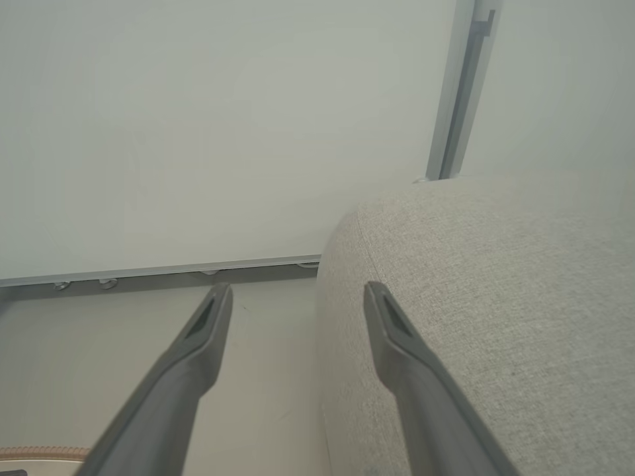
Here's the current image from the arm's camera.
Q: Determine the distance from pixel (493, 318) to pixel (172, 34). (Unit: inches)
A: 21.7 inches
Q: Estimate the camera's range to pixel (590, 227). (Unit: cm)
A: 24.6 centimetres
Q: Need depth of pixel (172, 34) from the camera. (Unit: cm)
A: 47.9 centimetres
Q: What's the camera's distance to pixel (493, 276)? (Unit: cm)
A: 21.5 centimetres
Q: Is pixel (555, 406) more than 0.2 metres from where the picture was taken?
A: No
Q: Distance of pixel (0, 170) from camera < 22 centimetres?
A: No
